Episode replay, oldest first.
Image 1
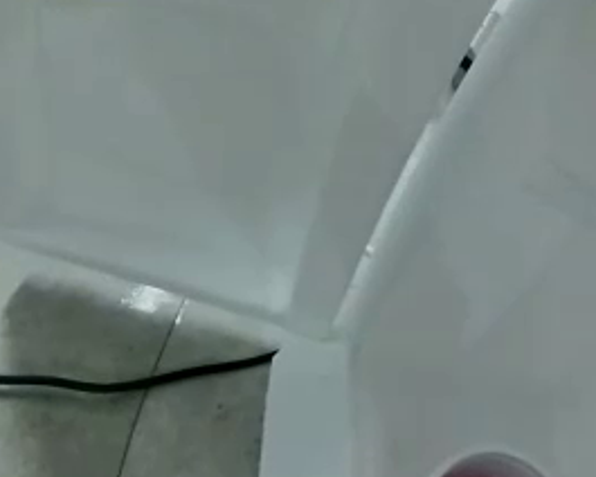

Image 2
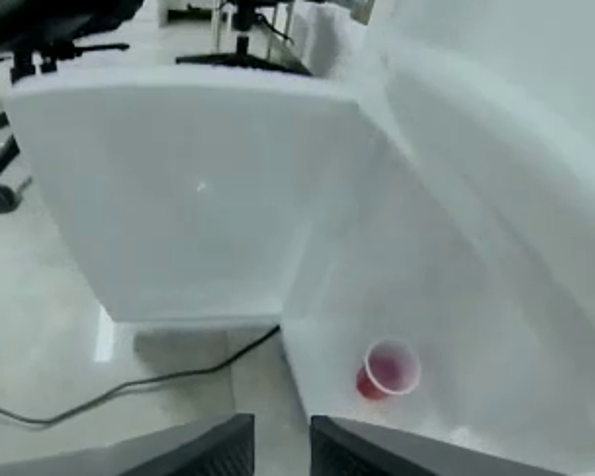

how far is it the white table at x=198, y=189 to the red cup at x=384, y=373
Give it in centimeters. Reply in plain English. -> From the white table at x=198, y=189 to the red cup at x=384, y=373 it is 32 centimeters.
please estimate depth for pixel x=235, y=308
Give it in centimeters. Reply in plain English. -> Pixel x=235, y=308 is at a depth of 44 centimeters.
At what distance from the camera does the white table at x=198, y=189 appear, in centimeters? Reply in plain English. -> By my estimate, the white table at x=198, y=189 is 27 centimeters from the camera.
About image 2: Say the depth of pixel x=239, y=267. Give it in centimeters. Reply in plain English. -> Measured from the camera, pixel x=239, y=267 is 37 centimeters away.
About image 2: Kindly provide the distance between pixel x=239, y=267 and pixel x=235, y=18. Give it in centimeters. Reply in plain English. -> The distance of pixel x=239, y=267 from pixel x=235, y=18 is about 99 centimeters.
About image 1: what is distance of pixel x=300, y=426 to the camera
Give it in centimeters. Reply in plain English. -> The image puts pixel x=300, y=426 at a depth of 22 centimeters.
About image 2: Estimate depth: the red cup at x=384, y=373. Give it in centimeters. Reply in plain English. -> The z-distance from the camera to the red cup at x=384, y=373 is 37 centimeters.
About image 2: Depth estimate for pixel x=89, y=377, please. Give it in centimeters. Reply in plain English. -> From the lens, pixel x=89, y=377 is about 37 centimeters away.
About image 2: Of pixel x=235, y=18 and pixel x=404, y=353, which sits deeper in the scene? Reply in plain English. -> Comparing how far pixel x=235, y=18 and pixel x=404, y=353 are from the camera, the farther is pixel x=235, y=18.
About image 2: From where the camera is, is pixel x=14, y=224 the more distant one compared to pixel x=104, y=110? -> Yes.
